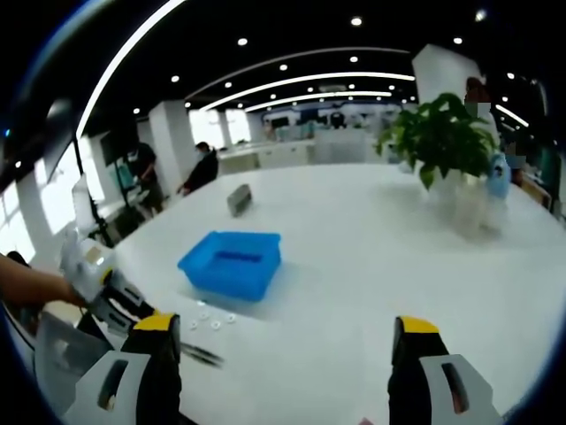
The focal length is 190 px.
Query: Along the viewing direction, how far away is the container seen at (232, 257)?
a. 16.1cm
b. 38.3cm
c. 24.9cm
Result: b
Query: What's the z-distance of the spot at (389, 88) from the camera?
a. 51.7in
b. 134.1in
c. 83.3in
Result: b
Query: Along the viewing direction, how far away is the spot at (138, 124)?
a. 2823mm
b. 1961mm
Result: a
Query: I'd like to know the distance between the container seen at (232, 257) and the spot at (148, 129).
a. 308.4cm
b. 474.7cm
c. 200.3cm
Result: b
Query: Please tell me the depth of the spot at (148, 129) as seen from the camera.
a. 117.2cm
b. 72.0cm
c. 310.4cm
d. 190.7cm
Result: c
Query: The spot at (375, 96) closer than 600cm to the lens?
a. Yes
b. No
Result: a
